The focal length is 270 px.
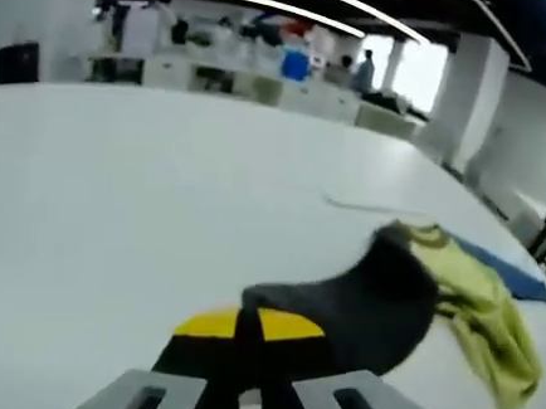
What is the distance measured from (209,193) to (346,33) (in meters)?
6.77

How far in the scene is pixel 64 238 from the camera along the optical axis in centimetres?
21.0

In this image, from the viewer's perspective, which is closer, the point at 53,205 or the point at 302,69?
the point at 53,205

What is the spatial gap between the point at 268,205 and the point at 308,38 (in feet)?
21.13

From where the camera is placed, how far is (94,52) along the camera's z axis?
154.4 centimetres

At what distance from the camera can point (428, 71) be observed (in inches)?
159.89

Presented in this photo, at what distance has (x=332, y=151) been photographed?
0.65 m

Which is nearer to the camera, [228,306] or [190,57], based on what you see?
[228,306]

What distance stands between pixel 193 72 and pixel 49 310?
2.16 metres

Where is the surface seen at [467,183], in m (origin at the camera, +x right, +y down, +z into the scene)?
(2.802, -0.273, 3.079)

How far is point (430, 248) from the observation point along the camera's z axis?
0.38 meters

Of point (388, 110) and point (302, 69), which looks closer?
point (302, 69)

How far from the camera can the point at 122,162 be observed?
1.169 ft

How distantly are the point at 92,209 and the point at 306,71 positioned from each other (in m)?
2.36

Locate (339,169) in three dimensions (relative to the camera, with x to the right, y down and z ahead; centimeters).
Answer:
(14.3, -7.5, 56.2)

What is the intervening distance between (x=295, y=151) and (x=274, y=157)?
0.08 meters

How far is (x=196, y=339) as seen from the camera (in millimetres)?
83

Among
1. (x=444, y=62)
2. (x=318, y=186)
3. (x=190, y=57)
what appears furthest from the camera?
(x=444, y=62)

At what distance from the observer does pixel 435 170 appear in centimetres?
88.1

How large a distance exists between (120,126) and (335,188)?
440mm

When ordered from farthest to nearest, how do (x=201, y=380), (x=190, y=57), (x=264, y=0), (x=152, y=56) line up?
(x=264, y=0), (x=190, y=57), (x=152, y=56), (x=201, y=380)

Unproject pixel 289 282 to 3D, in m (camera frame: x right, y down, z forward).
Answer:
(0.018, 0.079, 0.263)

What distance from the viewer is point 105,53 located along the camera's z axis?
158.7cm
